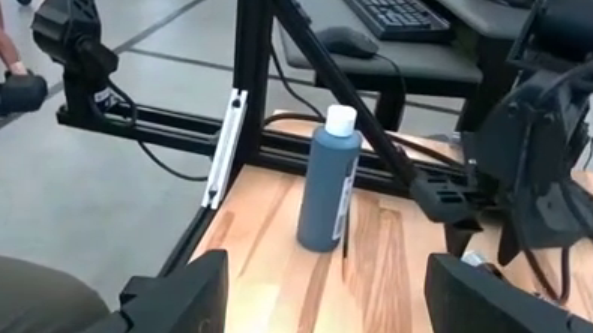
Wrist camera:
Q: Depth to the surface at x=173, y=302, please. Answer in centimeters. Leave out the unit.
A: 7.6
Q: How far is the surface at x=170, y=104 from where the picture was taken (centimeters)? Leave out the unit.
A: 255.7
Q: So how far away from us is the surface at x=147, y=6 in this picture (centimeters)? Leave out the unit.
A: 385.4
Q: Which one is deeper in the image, the surface at x=266, y=42 or the surface at x=33, y=5?
A: surface at x=33, y=5
Q: Let me know the depth of the surface at x=299, y=134. Answer in centimeters. Leave out the unit.
A: 74.5
Q: The surface at x=170, y=104 is how far from the surface at x=299, y=134 (centimeters)? Leave out the unit.
A: 195.0
